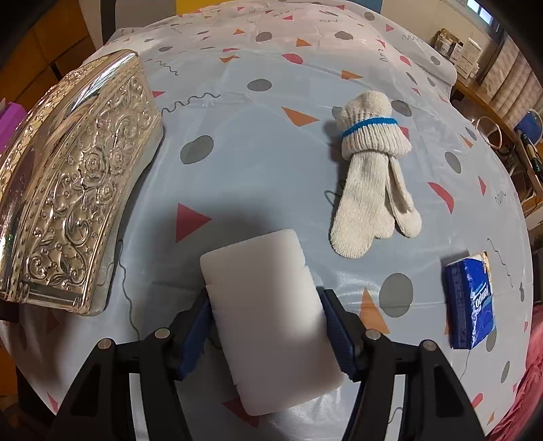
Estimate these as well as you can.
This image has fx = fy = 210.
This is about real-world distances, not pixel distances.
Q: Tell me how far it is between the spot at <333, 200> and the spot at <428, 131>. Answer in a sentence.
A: Going straight from the spot at <333, 200> to the spot at <428, 131> covers 19.4 centimetres.
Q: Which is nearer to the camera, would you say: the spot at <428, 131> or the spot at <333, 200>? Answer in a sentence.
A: Between the spot at <428, 131> and the spot at <333, 200>, the one closer to the camera is the spot at <333, 200>.
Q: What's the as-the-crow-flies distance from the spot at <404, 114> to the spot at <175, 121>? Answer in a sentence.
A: A string stretched from the spot at <404, 114> to the spot at <175, 121> would measure 26.4 centimetres.
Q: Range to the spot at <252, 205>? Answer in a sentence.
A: The spot at <252, 205> appears at a camera distance of 14.0 centimetres.
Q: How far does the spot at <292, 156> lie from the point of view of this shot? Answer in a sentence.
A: Relative to the camera, the spot at <292, 156> sits at a depth of 15.4 centimetres.
